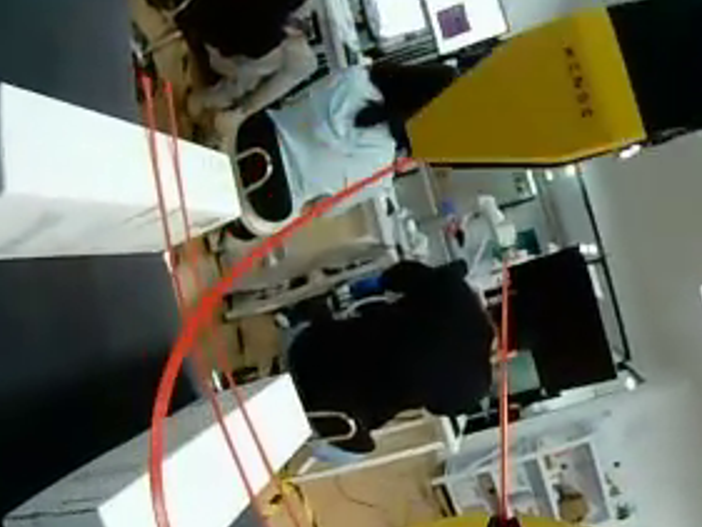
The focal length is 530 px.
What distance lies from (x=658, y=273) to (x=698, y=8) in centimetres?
498.2

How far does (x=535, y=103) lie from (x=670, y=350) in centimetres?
530.2

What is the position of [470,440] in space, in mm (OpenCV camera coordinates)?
(1136, 1766, 4933)

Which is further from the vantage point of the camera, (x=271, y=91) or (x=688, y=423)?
(x=688, y=423)

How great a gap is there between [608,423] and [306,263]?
11.854ft

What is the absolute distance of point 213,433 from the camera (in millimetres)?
342

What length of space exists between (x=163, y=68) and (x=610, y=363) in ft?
7.677

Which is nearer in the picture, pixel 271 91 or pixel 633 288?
pixel 271 91

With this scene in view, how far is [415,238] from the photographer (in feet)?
6.514

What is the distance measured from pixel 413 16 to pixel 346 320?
160.9 cm

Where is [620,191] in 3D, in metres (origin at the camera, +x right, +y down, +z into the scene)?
(2.643, -0.757, 4.714)

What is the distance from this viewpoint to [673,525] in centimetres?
396.9

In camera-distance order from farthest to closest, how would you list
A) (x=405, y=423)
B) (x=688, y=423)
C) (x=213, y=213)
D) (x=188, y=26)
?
(x=688, y=423)
(x=405, y=423)
(x=188, y=26)
(x=213, y=213)

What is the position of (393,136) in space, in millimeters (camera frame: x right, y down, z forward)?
(102, -332, 1352)

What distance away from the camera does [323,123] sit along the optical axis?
1.339 metres

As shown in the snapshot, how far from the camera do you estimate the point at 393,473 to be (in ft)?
11.534

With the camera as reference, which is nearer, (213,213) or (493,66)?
(493,66)

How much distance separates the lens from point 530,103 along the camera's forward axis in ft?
0.302

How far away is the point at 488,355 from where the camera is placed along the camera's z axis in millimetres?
1531

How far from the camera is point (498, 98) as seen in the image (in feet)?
0.316

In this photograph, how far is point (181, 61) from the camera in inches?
89.63

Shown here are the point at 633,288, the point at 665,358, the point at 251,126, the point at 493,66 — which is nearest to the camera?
the point at 493,66

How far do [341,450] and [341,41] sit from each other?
1571mm
